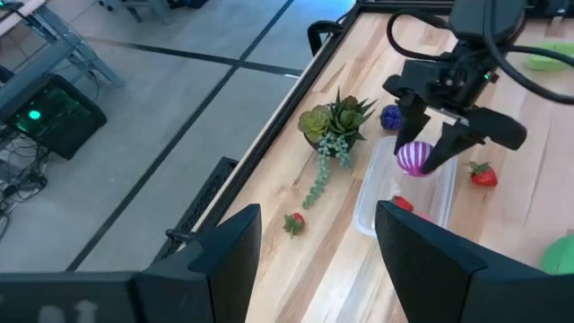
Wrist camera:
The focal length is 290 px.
- estimated depth of point (456, 112) (cm): 35
- point (58, 266) range from camera (cm): 172
- range to point (548, 183) (cm): 42
- farther from lens, point (16, 117) or point (158, 58): point (158, 58)
